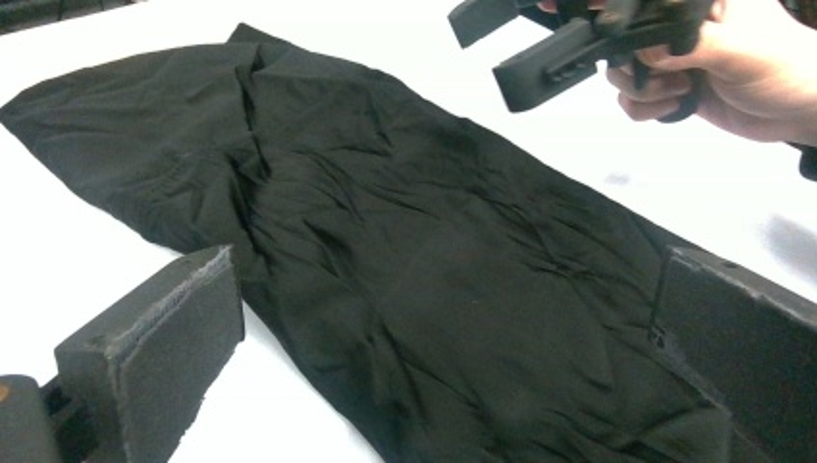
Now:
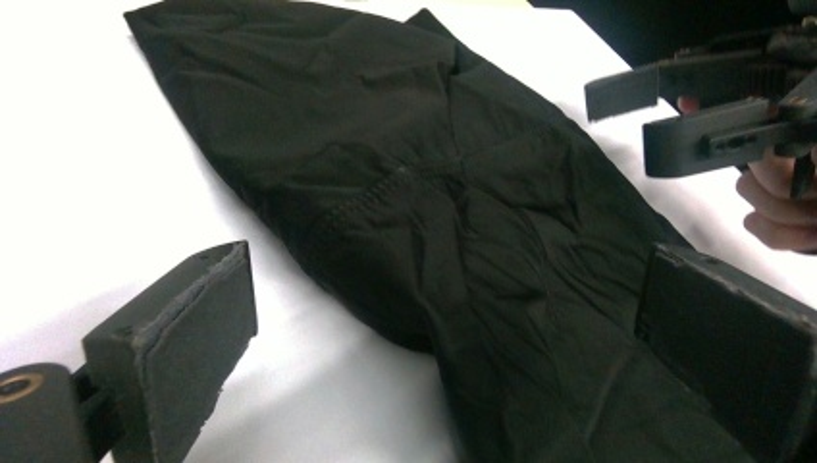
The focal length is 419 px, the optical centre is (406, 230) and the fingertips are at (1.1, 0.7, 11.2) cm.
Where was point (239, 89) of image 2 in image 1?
[88, 138]
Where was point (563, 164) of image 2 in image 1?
[367, 108]
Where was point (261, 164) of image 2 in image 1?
[104, 183]
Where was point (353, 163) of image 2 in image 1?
[158, 161]
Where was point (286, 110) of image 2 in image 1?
[126, 142]
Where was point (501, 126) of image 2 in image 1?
[307, 95]
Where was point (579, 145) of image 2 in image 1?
[376, 89]
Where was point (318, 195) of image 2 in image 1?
[136, 189]
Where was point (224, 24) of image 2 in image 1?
[67, 96]
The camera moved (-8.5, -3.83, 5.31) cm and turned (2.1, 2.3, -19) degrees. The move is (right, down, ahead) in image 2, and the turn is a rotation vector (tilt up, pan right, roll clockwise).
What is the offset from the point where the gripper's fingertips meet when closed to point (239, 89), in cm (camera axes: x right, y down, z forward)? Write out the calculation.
Same point in image 1: (88, 138)
Lens distortion: small
Without the rotation = (88, 138) rotated by (-2.1, -2.3, 19) degrees = (111, 49)
Parallax in x = 111 − 239 = -128 px
Pixels from centre = 111 − 406 = -295 px
Depth = (focal length × move right − pixels from centre × move ahead) ÷ parallax = (419 × (-8.5) − (-295) × 5.31) ÷ (-128) = (-3561.5 − (-1566.45)) ÷ (-128) = -1995.05 ÷ (-128) = 15.6 cm
Right of the camera = (x − centre x) × depth ÷ focal length = (239 − 406) × 15.6 ÷ 419 = -6.2 cm
Down from the camera = (y − centre y) × depth ÷ focal length = (89 − 230) × 15.6 ÷ 419 = -5.2 cm
Offset = (right, down, depth) − fingertips = (-6.2, -5.2, 15.6) − (1.1, 0.7, 11.2) = (-7.3, -5.9, 4.4) cm
Between the fingers? no
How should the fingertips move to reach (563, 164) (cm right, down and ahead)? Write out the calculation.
Same point in image 1: (367, 108)
Lens distortion: small
Without the rotation = (367, 108) rotated by (-2.1, -2.3, 19) degrees = (390, 115)
Parallax in x = 390 − 563 = -173 px
Pixels from centre = 390 − 406 = -16 px
Depth = (focal length × move right − pixels from centre × move ahead) ÷ parallax = (419 × (-8.5) − (-16) × 5.31) ÷ (-173) = (-3561.5 − (-84.96)) ÷ (-173) = -3476.54 ÷ (-173) = 20.1 cm
Right of the camera = (x − centre x) × depth ÷ focal length = (563 − 406) × 20.1 ÷ 419 = 7.5 cm
Down from the camera = (y − centre y) × depth ÷ focal length = (164 − 230) × 20.1 ÷ 419 = -3.2 cm
Offset = (right, down, depth) − fingertips = (7.5, -3.2, 20.1) − (1.1, 0.7, 11.2) = (6.4, -3.9, 8.9) cm
Between the fingers? no
